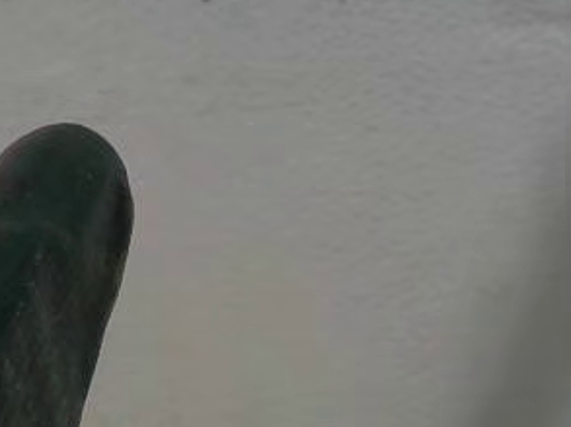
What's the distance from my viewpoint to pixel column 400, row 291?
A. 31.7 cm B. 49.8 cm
A
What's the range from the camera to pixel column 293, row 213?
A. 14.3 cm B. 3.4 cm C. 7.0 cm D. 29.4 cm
D
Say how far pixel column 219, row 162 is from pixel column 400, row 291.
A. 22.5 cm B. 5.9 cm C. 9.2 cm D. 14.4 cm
C
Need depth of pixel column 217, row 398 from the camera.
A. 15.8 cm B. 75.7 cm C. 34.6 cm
C
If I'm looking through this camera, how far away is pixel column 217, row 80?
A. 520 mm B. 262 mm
B
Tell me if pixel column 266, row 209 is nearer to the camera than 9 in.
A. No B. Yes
A
